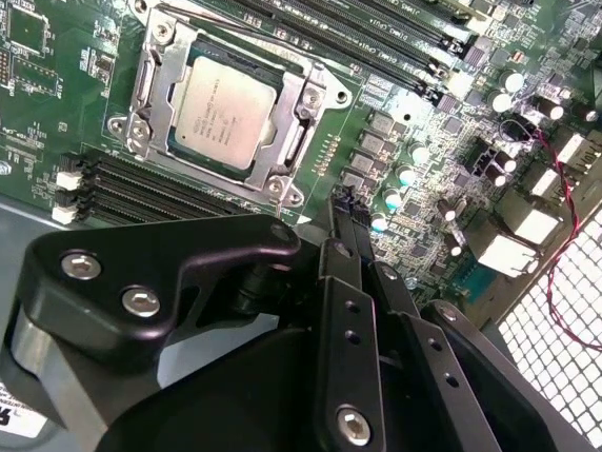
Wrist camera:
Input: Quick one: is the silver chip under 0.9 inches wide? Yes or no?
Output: No
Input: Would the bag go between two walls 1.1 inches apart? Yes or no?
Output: I can't spot any bag.
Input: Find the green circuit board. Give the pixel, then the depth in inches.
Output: (38, 95), 7.7 inches
